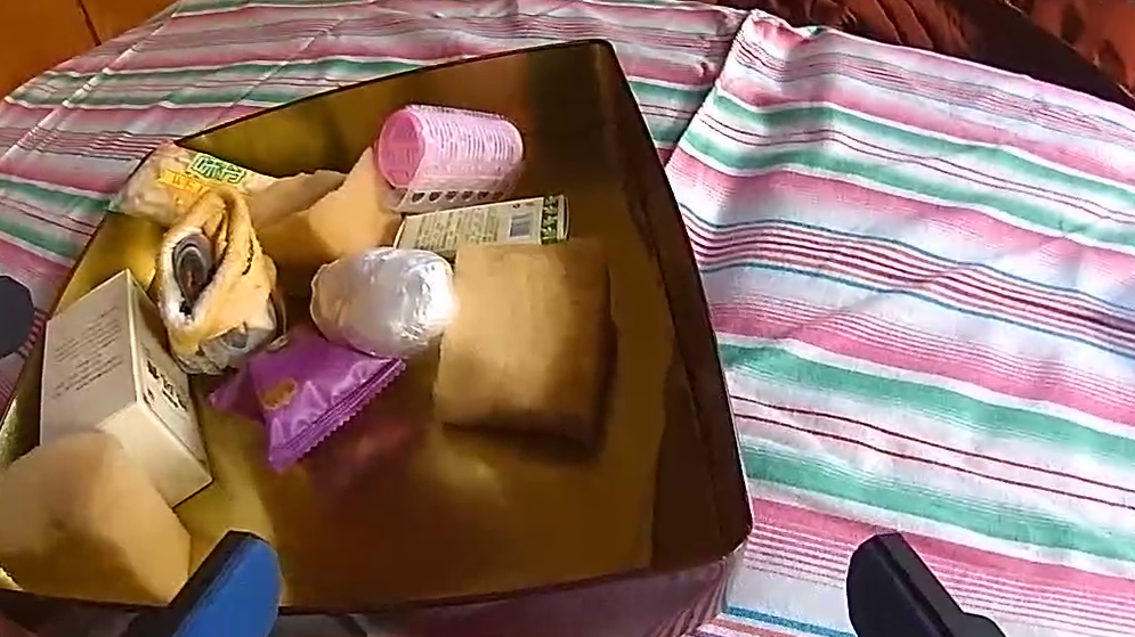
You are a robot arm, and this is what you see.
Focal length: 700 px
Input: How wide is the white wrapped ball, so I know how far to open the claw in millimeters? Answer in JSON.
Output: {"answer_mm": 37}
Input: camera to the pink roller distance pls
Use millimeters. Answer in JSON.
Output: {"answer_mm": 287}
Input: How far from the camera would you say the white wrapped ball is in millimeters? Answer in JSON.
Output: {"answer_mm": 227}
